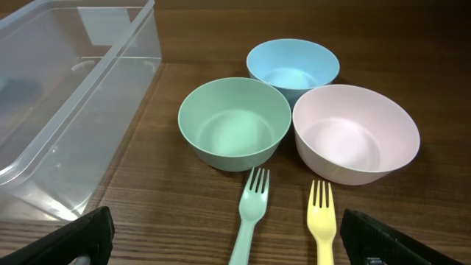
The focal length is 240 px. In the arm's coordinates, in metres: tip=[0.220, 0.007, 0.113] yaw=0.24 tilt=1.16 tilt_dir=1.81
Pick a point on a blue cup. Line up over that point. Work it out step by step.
Blue cup: at (291, 63)
Going straight down, the gripper lands: below the picture
Error right in the picture ≈ 0.089 m
Error up in the picture ≈ 0.293 m
Picture right, in the arm's axes = (cos(yaw), sin(yaw)) = (cos(0.24), sin(0.24)) = (0.971, 0.238)
Picture up, in the arm's axes = (-sin(yaw), cos(yaw)) = (-0.238, 0.971)
Move = error right × picture right + error up × picture up = 0.089 × (0.971, 0.238) + 0.293 × (-0.238, 0.971) = (0.017, 0.306) m
New position = tip + move = (0.220, 0.007) + (0.017, 0.306) = (0.237, 0.313) m
Length of the move = √(0.017² + 0.306²) = 0.306 m
Lined up before the move (within 0.02 m)? 0.306 ≥ 0.02, so no
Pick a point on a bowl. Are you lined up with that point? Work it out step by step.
Bowl: at (234, 113)
Going straight down, the gripper lands: below the picture
Error right in the picture ≈ -0.001 m
Error up in the picture ≈ 0.190 m
Picture right, in the arm's axes = (cos(yaw), sin(yaw)) = (cos(0.24), sin(0.24)) = (0.971, 0.238)
Picture up, in the arm's axes = (-sin(yaw), cos(yaw)) = (-0.238, 0.971)
Move = error right × picture right + error up × picture up = -0.001 × (0.971, 0.238) + 0.190 × (-0.238, 0.971) = (-0.046, 0.184) m
New position = tip + move = (0.220, 0.007) + (-0.046, 0.184) = (0.174, 0.191) m
Length of the move = √((-0.046)² + 0.184²) = 0.190 m
Lined up (within 0.02 m)? 0.190 ≥ 0.02, so no
